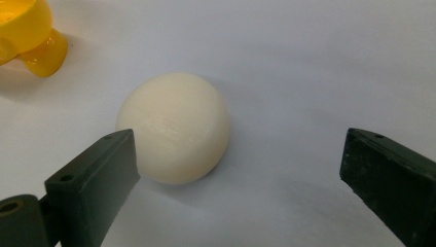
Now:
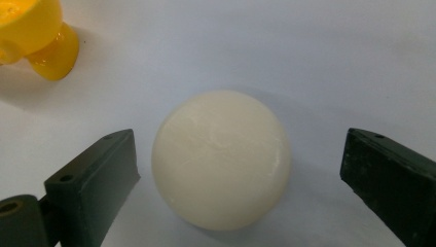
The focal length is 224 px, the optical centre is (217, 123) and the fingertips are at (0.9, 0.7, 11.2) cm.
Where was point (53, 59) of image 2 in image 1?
[44, 58]
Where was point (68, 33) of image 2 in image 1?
[58, 37]
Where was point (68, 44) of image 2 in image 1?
[57, 46]
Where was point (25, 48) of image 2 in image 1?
[19, 47]
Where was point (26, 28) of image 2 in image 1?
[20, 28]
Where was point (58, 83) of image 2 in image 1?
[47, 79]
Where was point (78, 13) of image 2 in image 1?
[67, 22]
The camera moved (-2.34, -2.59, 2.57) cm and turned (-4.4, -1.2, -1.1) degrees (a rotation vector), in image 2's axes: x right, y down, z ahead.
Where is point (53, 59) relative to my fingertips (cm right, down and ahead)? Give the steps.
Same point in image 1: (44, 58)
Lens distortion: small
Corrected for the turn = (44, 58) rotated by (4.4, 1.2, 1.1) degrees = (48, 37)
Shift in y = 37 - 59 = -22 px
Pixels from centre = 37 - 123 = -86 px
Depth = (focal length × move down - pixels from centre × move ahead) / shift = (224 × (-2.59) - (-86) × 2.57) / (-22) = (-580.16 - (-221.02)) / (-22) = -359.14 / (-22) = 16.3 cm
Right of the camera = (x - centre x) × depth / focal length = (53 - 217) × 16.3 / 224 = -11.9 cm
Down from the camera = (y - centre y) × depth / focal length = (59 - 123) × 16.3 / 224 = -4.7 cm
Offset = (right, down, depth) - fingertips = (-11.9, -4.7, 16.3) - (0.9, 0.7, 11.2) = (-12.8, -5.4, 5.1) cm
If I closed now, would that point be between the fingertips? no
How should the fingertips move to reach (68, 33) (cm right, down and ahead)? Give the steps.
Same point in image 1: (58, 37)
Lens distortion: small
Corrected for the turn = (58, 37) rotated by (4.4, 1.2, 1.1) degrees = (62, 15)
Shift in y = 15 - 33 = -18 px
Pixels from centre = 15 - 123 = -108 px
Depth = (focal length × move down - pixels from centre × move ahead) / shift = (224 × (-2.59) - (-108) × 2.57) / (-18) = (-580.16 - (-277.56)) / (-18) = -302.6 / (-18) = 16.8 cm
Right of the camera = (x - centre x) × depth / focal length = (68 - 217) × 16.8 / 224 = -11.2 cm
Down from the camera = (y - centre y) × depth / focal length = (33 - 123) × 16.8 / 224 = -6.8 cm
Offset = (right, down, depth) - fingertips = (-11.2, -6.8, 16.8) - (0.9, 0.7, 11.2) = (-12.1, -7.5, 5.6) cm
If I closed now, would that point be between the fingertips? no
